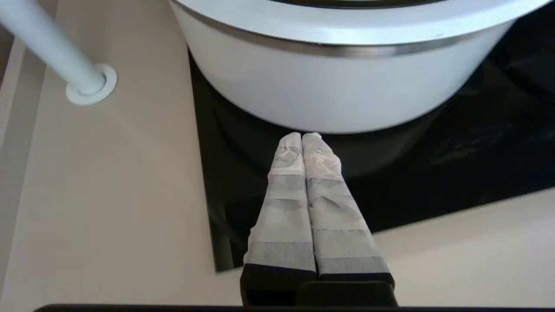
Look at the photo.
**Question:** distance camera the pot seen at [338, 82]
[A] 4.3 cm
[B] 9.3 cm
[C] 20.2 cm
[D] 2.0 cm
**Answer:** C

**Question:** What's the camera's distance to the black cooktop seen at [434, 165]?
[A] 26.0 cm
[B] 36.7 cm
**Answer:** A

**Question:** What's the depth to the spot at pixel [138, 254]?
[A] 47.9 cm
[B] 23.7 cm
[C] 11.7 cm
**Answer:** B

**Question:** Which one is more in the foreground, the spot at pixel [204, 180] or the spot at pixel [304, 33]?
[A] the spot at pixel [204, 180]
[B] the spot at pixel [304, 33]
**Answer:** B

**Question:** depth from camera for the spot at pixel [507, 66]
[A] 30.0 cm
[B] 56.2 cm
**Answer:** A

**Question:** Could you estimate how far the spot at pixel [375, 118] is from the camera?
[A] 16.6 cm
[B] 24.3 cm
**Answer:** B

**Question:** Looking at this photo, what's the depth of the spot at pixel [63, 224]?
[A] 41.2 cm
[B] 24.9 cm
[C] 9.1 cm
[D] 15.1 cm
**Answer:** B

